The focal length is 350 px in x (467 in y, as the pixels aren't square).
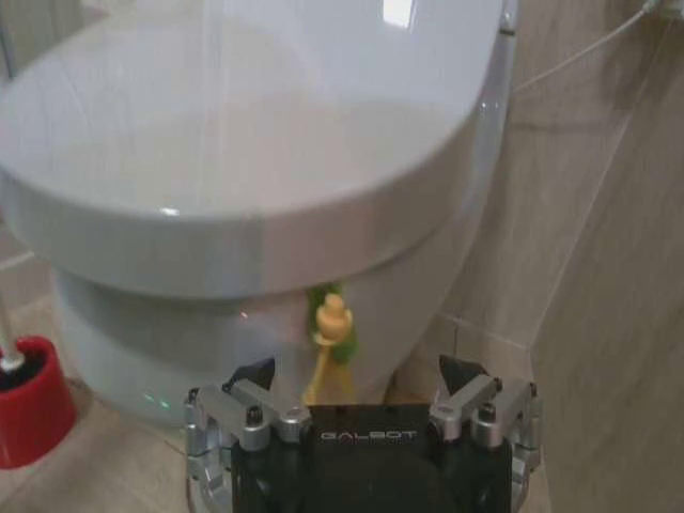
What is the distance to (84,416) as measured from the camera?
1.861 ft

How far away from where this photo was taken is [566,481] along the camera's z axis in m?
0.607

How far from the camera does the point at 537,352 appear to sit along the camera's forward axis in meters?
0.798

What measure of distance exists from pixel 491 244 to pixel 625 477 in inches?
15.63

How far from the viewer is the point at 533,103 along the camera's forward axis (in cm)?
68.0

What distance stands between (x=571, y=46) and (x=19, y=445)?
1.028m

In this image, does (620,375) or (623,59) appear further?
(623,59)

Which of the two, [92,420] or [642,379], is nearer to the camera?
[642,379]

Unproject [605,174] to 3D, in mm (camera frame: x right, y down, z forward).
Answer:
(507, -125, 669)

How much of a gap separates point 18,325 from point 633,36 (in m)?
1.190

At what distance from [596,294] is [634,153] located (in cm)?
20.8

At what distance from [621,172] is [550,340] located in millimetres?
294

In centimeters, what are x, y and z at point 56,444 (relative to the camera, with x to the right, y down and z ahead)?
(-44.2, 21.1, 52.7)

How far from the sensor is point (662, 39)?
58.8 cm

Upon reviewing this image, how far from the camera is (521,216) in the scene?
0.737 metres

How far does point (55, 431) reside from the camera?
527 mm

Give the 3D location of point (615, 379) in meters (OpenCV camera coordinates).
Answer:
(0.432, 0.143, 0.549)

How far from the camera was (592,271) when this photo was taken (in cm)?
70.6

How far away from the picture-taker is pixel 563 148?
0.681 metres

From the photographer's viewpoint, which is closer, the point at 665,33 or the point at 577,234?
the point at 665,33

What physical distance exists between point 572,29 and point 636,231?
0.971 ft

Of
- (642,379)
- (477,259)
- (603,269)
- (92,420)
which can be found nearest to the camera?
(642,379)

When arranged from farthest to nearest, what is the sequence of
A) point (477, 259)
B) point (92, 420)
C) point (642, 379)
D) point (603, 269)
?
point (477, 259) > point (603, 269) > point (92, 420) > point (642, 379)
